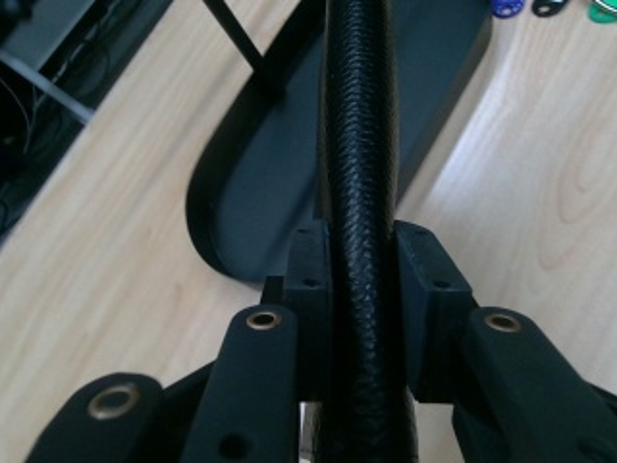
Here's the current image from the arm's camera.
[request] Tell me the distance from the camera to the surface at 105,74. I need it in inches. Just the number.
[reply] 71.4
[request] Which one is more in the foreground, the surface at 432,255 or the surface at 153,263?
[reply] surface at 432,255
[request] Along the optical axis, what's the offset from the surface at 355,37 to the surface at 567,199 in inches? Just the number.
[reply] 4.3
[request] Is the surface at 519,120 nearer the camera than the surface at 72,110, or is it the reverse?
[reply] surface at 519,120
